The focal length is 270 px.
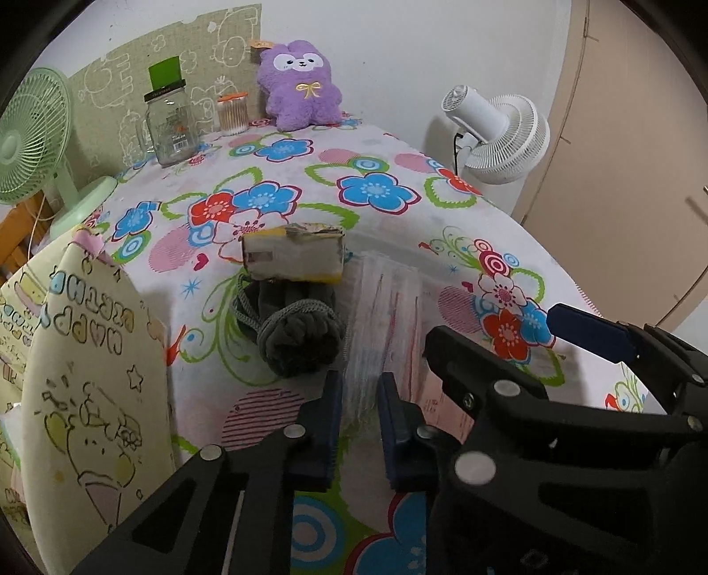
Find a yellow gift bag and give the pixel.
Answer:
(84,362)

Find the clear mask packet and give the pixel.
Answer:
(385, 319)

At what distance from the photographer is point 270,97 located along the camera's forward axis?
347mm

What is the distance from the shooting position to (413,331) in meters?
0.141

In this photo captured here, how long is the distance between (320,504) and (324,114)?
1.654 ft

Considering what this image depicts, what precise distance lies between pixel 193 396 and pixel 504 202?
1.304 meters

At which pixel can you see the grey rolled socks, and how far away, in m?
(296, 340), 0.118 m

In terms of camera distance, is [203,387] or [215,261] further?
[215,261]

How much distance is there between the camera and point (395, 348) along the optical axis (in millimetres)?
133

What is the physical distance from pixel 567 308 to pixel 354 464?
0.140 meters

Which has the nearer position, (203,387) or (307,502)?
(307,502)

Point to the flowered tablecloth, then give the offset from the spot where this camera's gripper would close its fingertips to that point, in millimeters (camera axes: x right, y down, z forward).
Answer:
(390, 146), offset (48, -266, 206)

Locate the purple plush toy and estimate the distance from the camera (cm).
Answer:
(301, 84), 33.0 cm

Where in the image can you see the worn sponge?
(294, 256)

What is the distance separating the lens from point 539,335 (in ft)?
0.532

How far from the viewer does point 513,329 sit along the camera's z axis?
164mm

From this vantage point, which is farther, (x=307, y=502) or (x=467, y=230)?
(x=467, y=230)

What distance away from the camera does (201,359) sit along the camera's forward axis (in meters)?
0.143

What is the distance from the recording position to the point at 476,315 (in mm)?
170

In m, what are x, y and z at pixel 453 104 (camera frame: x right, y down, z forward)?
(0.224, -0.471, 0.466)

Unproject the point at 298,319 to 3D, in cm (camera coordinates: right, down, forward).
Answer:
(-2.6, 0.5, 12.0)

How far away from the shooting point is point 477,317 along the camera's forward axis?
0.553 ft

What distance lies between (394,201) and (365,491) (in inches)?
9.20
